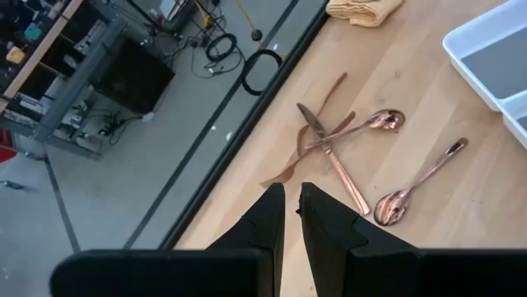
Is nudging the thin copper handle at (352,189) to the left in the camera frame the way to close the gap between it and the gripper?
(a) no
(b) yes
b
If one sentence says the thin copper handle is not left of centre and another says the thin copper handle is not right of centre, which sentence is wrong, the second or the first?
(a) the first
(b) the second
b
